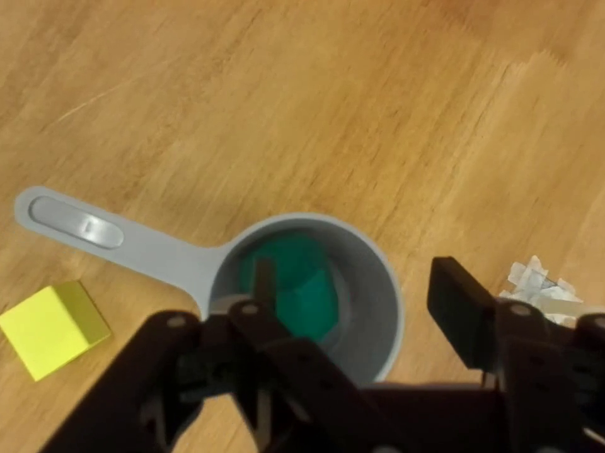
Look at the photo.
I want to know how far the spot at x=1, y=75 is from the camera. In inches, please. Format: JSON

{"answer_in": 9.3}

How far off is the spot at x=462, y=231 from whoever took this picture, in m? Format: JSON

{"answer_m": 0.278}

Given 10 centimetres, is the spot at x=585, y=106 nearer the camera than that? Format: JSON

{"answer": false}

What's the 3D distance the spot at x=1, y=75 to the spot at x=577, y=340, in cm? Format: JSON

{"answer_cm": 28.0}

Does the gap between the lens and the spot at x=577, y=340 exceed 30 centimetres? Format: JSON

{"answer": false}

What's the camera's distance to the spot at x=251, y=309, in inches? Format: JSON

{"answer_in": 4.8}

